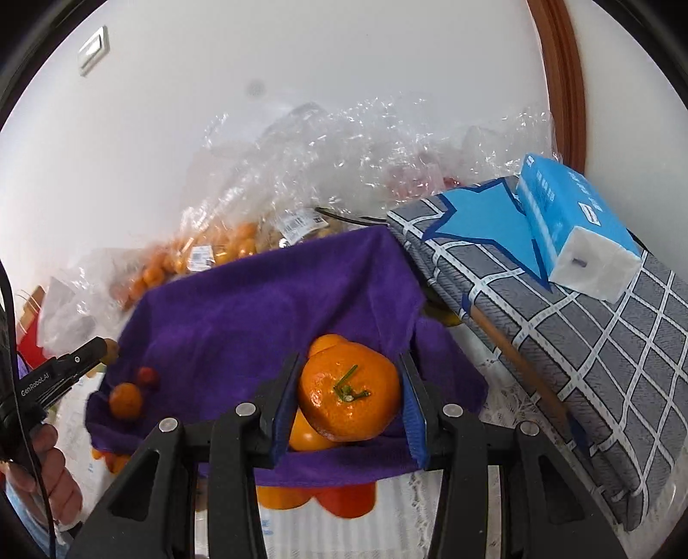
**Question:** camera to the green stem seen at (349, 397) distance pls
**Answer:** approx. 9.2 centimeters

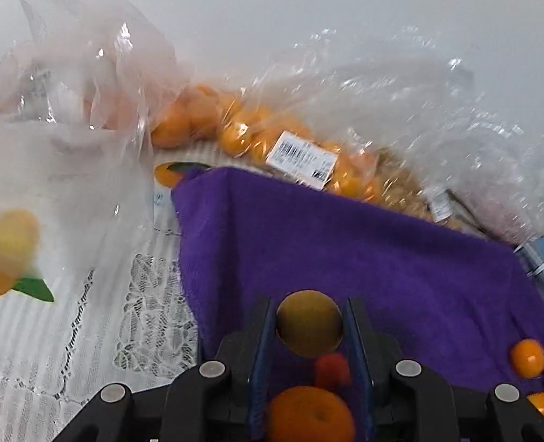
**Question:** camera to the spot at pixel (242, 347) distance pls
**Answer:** approx. 9.0 centimeters

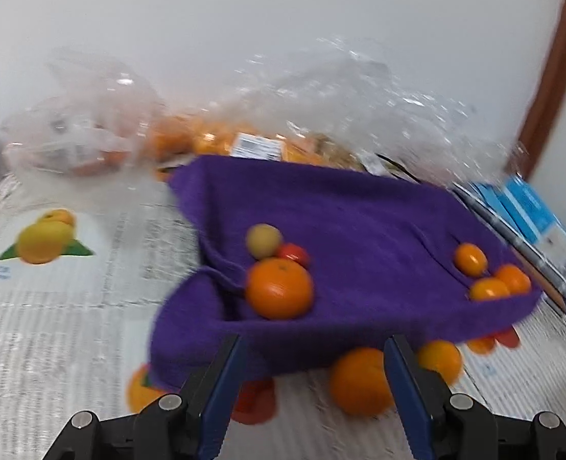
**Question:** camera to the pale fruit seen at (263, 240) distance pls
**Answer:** approx. 22.7 centimeters

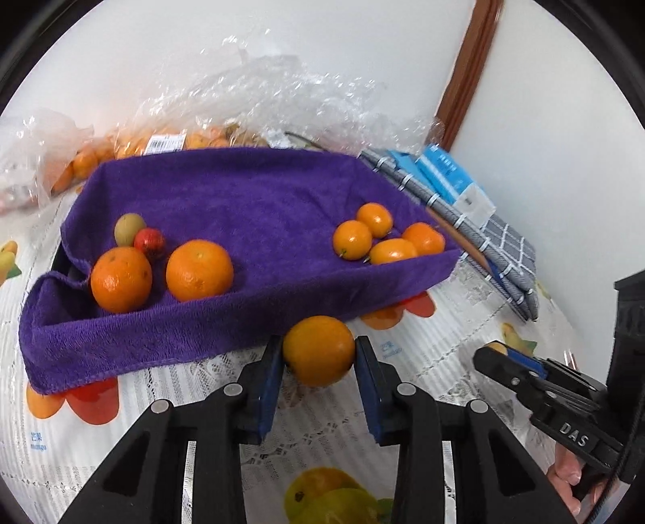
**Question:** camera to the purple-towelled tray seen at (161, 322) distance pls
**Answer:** approx. 9.3 centimeters

